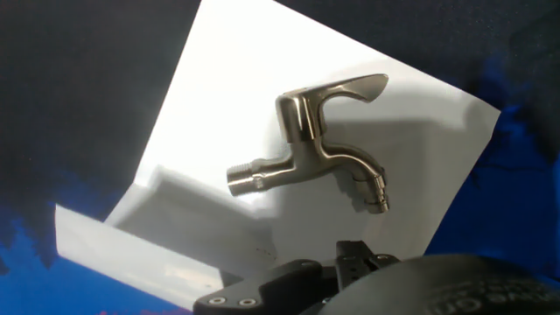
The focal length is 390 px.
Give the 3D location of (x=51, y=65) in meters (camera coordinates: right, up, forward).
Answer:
(-0.152, 0.061, 0.258)

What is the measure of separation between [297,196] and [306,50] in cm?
10.0

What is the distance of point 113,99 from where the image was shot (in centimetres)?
26.3

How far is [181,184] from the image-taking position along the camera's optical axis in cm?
27.5

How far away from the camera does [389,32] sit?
25.7 centimetres

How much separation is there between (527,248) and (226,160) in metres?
0.228

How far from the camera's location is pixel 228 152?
271 mm

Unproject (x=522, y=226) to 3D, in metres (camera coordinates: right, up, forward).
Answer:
(0.171, -0.048, 0.287)

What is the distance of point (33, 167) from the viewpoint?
10.69 inches

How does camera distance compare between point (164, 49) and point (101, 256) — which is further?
point (101, 256)

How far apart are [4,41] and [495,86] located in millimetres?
322

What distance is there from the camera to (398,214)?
283 mm

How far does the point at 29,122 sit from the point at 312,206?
7.85 inches

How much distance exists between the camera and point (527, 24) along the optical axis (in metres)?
0.257

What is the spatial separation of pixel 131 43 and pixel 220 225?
13.5 cm

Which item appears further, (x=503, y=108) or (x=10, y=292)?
(x=10, y=292)

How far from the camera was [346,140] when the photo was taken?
0.271 metres

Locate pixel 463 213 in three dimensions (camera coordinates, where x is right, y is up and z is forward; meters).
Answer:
(0.127, -0.039, 0.284)

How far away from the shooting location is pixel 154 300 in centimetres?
29.4

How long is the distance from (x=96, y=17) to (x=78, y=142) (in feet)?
0.272

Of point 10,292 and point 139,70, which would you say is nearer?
point 139,70
